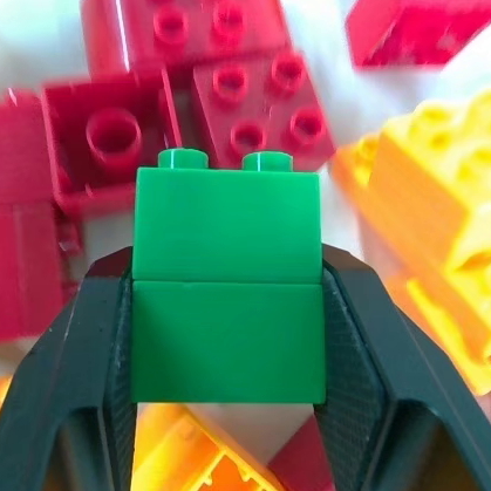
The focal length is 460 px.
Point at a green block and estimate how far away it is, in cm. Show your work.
Position in the image: (212, 342)
Edge pixels: (228, 402), (229, 284)
Apparent size = sqrt((229 - 228)^2 + (402 - 284)^2) = 118 px
True size ≈ 1.9 cm
Depth = focal length * true size / apparent size = 460 * 1.9 / 118 = 7.4 cm
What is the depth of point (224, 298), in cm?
7.9
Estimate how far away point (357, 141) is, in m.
0.14
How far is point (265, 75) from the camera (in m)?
0.12
